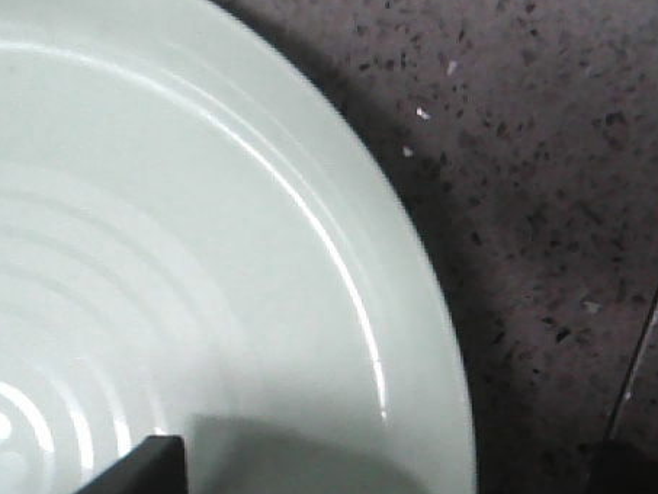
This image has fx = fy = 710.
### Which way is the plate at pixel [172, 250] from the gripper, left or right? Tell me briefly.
Left for the plate at pixel [172, 250].

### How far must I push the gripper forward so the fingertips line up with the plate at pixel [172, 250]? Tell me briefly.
Roughly 1.5 inches ahead of the tips.

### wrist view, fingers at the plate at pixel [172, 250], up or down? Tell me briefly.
Camera frame says up.

